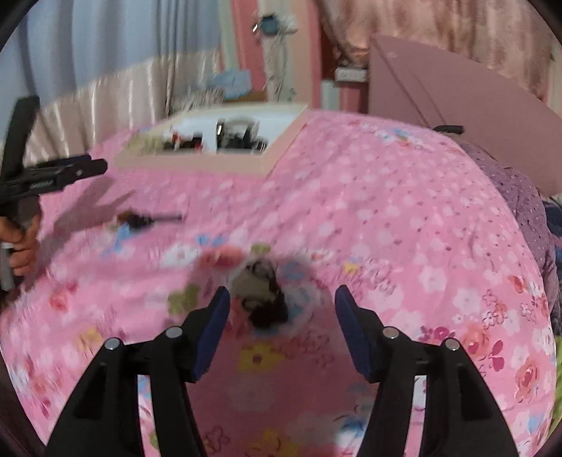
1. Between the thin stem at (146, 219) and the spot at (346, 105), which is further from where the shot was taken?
spot at (346, 105)
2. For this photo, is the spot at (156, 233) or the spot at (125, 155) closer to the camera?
spot at (156, 233)
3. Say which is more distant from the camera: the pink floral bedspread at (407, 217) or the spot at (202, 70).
spot at (202, 70)
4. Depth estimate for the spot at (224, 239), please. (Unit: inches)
7.5
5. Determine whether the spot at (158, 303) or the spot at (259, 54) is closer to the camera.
spot at (158, 303)
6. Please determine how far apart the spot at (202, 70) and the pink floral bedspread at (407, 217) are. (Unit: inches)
51.6
